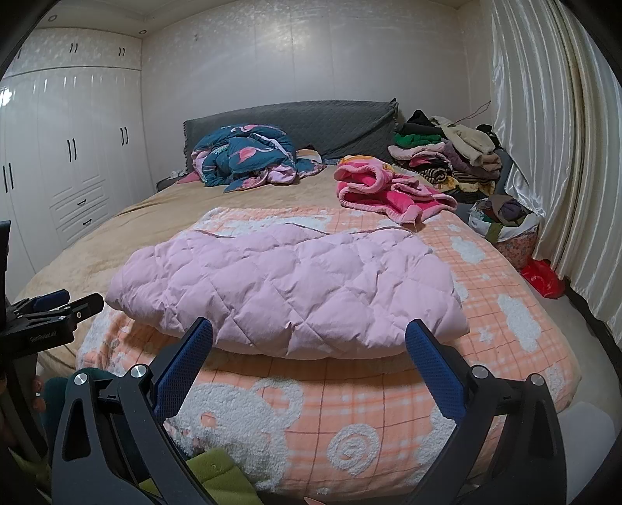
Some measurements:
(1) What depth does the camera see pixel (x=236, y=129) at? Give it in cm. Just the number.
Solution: 158.7
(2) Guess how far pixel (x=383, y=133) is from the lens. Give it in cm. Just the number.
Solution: 195.2
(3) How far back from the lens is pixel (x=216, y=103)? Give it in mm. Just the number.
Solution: 2099
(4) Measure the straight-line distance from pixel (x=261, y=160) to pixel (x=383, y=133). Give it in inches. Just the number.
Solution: 50.7
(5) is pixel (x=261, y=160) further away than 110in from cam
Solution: no
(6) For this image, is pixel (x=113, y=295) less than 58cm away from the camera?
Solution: yes
